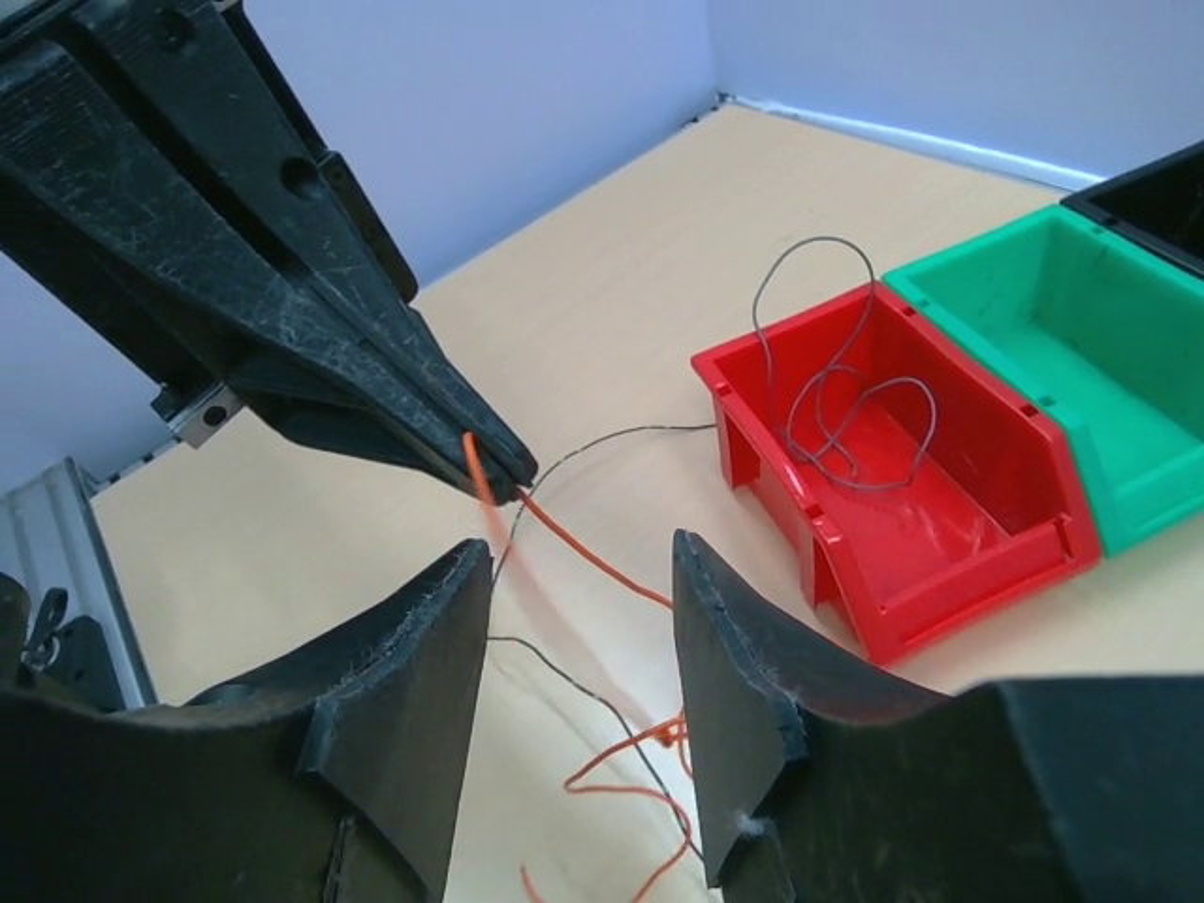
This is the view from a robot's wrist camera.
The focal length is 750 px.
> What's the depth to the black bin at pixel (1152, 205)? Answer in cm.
I'd say 43.9 centimetres.
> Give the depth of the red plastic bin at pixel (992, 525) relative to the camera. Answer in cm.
The depth is 38.4 centimetres.
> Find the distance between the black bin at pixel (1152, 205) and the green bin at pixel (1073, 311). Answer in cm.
About 8.0 centimetres apart.
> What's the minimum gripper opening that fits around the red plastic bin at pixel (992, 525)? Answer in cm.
Probably around 13.1 centimetres.
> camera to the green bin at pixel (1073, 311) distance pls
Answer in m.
0.436 metres or so.
